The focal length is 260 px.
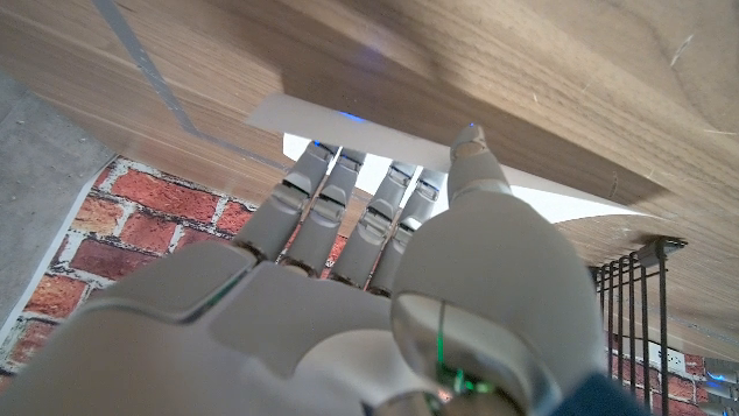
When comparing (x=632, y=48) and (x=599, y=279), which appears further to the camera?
(x=599, y=279)

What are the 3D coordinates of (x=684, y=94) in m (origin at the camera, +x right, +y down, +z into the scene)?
(0.152, -0.050, 0.124)

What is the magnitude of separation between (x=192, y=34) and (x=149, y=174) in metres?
0.47

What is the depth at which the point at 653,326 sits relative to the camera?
19.24 inches

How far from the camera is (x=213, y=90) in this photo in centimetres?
22.9

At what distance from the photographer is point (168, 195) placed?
1.747 feet

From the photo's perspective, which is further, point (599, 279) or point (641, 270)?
point (599, 279)

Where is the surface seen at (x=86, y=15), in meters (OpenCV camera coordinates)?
(-0.201, -0.126, 0.194)

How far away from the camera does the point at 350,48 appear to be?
155mm

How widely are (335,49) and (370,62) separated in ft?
0.07

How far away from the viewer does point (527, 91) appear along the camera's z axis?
0.14m

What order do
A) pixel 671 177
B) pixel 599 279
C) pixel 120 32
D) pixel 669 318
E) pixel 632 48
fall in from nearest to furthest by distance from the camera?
pixel 632 48 → pixel 671 177 → pixel 120 32 → pixel 599 279 → pixel 669 318

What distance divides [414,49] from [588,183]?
0.544 feet

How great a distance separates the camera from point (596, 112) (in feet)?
0.47

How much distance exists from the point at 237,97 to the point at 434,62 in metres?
0.17

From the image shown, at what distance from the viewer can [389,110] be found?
0.622ft

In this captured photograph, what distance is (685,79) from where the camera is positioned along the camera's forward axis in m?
0.12
